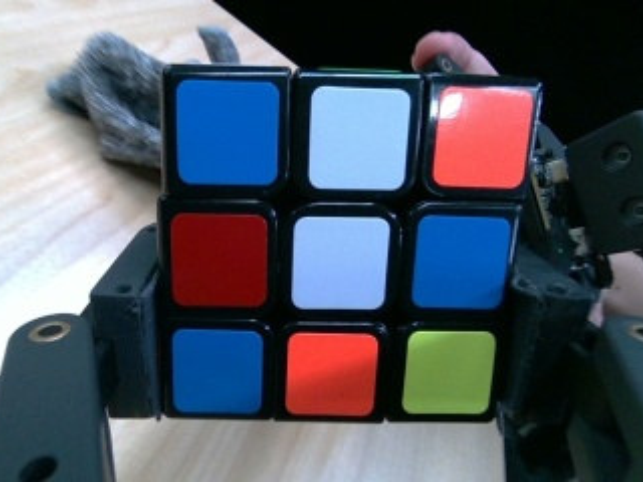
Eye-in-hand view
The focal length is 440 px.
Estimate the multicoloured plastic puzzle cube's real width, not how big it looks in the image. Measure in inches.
2.5 inches
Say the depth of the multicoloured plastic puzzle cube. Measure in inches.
2.9 inches
